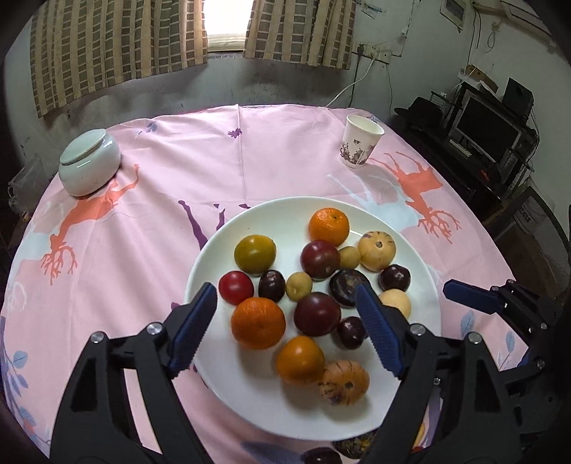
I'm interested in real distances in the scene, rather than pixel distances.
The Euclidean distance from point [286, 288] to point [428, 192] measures 13.0 inches.
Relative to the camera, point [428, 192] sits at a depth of 13.7 inches.
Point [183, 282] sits 8.2 inches from the camera.
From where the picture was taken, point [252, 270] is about 8.0 inches away.
